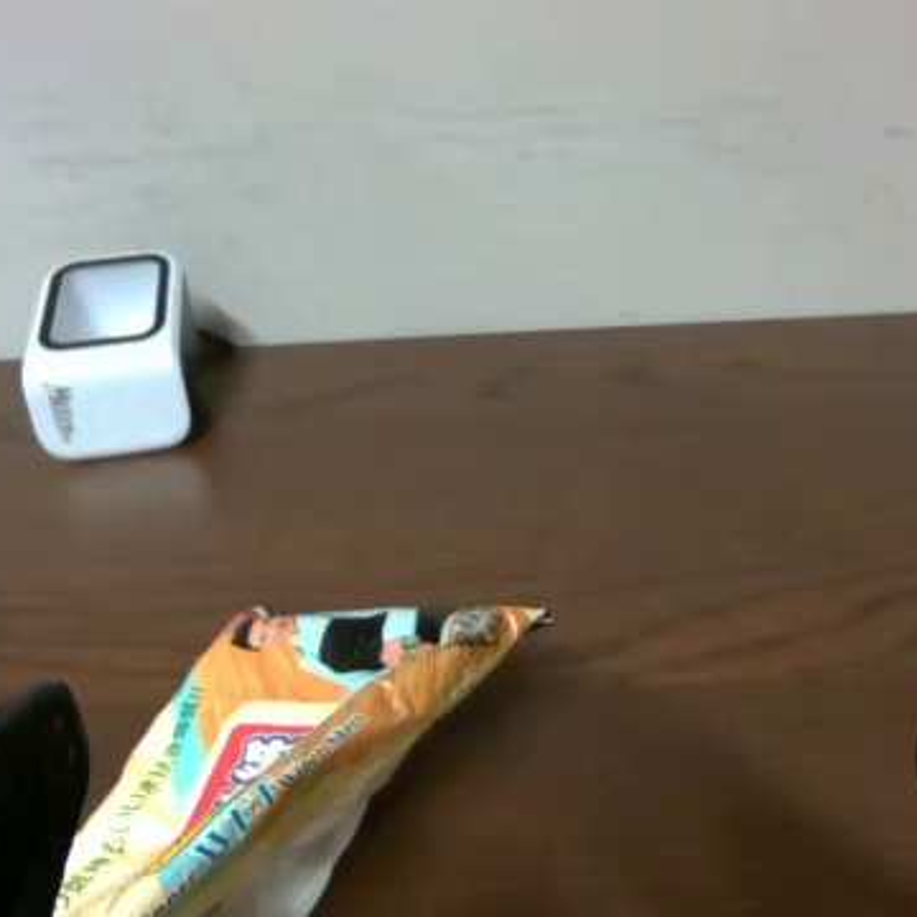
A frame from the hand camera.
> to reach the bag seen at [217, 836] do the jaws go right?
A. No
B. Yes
A.
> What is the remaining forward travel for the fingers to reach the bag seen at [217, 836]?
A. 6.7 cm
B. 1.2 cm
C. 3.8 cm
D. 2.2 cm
A.
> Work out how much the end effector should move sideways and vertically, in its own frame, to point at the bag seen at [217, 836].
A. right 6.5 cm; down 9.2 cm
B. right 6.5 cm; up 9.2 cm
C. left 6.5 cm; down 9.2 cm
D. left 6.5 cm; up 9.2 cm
C.
